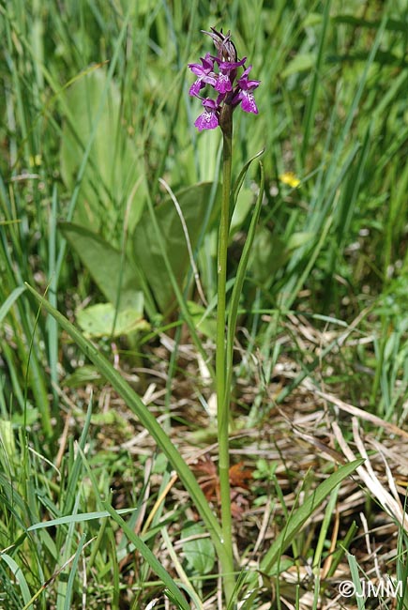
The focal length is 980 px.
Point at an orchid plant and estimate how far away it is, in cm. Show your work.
Position in the image: (221, 116)
Opposite edges: (221, 32), (226, 600)
Size in the image = √((226 - 221)² + (600 - 32)²) = 568 px
True size ≈ 23.9 cm
Distance from the camera = focal length × true size / size in the image = 980 × 23.9 / 568 = 41.2 cm
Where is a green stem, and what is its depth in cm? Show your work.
Position in the image: (219, 357)
Opposite edges: (227, 105), (227, 604)
Size in the image = 604 - 105 = 499 px
True size ≈ 23.6 cm
Distance from the camera = focal length × true size / size in the image = 980 × 23.6 / 499 = 46.3 cm
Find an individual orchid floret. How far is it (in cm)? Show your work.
Position in the image: (247, 93)
Opposite edges: (247, 68), (248, 112)
Size in the image = √((248 - 247)² + (112 - 68)²) = 44 px
True size ≈ 1.8 cm
Distance from the camera = focal length × true size / size in the image = 980 × 1.8 / 44 = 40.1 cm
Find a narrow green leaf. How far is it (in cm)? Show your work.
Position in the image: (143, 418)
Opposite edges: (28, 284), (223, 553)
Size in the image = √((223 - 28)² + (553 - 284)²) = 332 px
True size ≈ 15.4 cm
Distance from the camera = focal length × true size / size in the image = 980 × 15.4 / 332 = 45.5 cm
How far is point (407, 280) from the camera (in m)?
0.62
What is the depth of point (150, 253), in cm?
66.0
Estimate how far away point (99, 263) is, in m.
0.65
